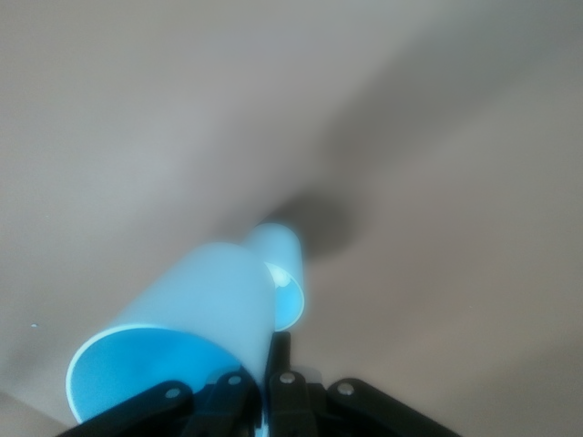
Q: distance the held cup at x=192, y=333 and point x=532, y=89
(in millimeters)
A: 290 millimeters
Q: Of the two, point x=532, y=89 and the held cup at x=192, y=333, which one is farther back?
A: point x=532, y=89
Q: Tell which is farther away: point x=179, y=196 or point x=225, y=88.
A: point x=179, y=196
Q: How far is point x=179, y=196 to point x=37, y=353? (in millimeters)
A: 330 millimeters
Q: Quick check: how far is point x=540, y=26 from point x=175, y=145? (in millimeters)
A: 294 millimeters
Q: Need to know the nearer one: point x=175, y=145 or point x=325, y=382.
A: point x=175, y=145
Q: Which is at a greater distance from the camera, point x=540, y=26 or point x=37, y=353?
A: point x=37, y=353
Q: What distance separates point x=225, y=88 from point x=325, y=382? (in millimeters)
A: 343 millimeters
